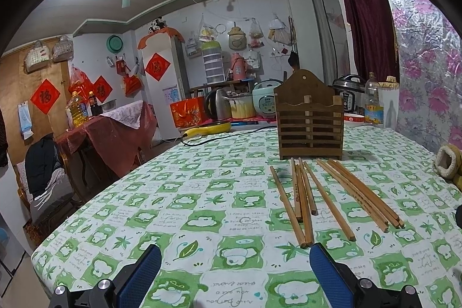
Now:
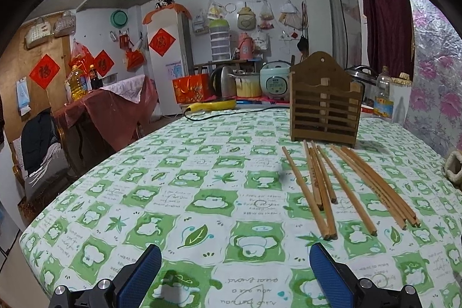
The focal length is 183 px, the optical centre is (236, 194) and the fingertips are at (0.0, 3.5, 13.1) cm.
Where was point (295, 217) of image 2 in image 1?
[276, 230]
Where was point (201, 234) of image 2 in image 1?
[192, 248]
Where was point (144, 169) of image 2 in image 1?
[145, 194]
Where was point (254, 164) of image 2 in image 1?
[242, 185]
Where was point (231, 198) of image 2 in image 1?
[219, 217]
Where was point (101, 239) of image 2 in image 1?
[109, 255]
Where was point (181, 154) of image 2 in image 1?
[178, 180]
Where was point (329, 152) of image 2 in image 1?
[315, 167]
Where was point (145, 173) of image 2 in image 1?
[145, 198]
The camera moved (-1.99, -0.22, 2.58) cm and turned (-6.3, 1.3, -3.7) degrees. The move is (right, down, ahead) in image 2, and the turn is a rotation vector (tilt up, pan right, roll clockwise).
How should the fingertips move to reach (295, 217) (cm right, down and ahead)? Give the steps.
Same point in image 1: (276, 230)
Lens distortion: too large to triangulate
Estimated depth: about 16.0 cm
Right of the camera: about 5.4 cm
Down from the camera: about 2.1 cm
From the fingertips = (right, down, depth) - fingertips = (5.4, 2.1, 16.0) - (0.0, 3.5, 13.1) = (5.4, -1.4, 2.9) cm
If I closed now, would that point be between the fingertips? no
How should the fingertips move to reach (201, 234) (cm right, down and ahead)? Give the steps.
Same point in image 1: (192, 248)
Lens distortion: too large to triangulate
Estimated depth: about 14.5 cm
Right of the camera = (x - centre x) * depth / focal length = (201 - 236) * 14.5 / 183 = -2.8 cm
Down from the camera = (y - centre y) * depth / focal length = (234 - 194) * 14.5 / 183 = 3.2 cm
From the fingertips = (right, down, depth) - fingertips = (-2.8, 3.2, 14.5) - (0.0, 3.5, 13.1) = (-2.8, -0.3, 1.4) cm
If I closed now, would that point be between the fingertips? maybe
